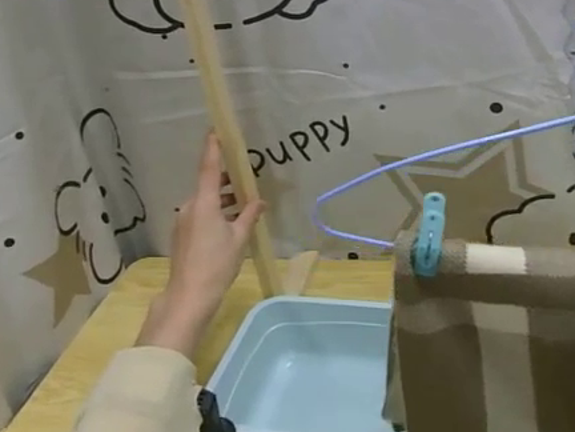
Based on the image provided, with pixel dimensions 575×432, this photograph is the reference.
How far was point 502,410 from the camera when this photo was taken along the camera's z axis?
1.336 feet

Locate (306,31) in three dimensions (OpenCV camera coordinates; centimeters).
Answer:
(2.0, -21.2, 66.1)

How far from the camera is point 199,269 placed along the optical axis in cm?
55.3

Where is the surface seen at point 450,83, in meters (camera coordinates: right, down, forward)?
(0.167, -0.151, 0.645)

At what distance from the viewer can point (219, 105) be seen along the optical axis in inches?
22.47

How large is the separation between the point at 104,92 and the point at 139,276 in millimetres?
256

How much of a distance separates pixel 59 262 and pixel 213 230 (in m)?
0.26

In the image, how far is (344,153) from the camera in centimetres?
73.6

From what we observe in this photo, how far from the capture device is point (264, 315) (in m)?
0.66

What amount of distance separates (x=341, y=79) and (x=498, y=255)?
0.37 meters

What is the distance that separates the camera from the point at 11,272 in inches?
27.66

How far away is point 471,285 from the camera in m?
0.38

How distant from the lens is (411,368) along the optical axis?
16.29 inches

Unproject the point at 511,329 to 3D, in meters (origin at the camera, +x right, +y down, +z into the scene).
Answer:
(0.130, 0.073, 0.378)

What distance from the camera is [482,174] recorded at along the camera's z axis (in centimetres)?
70.2
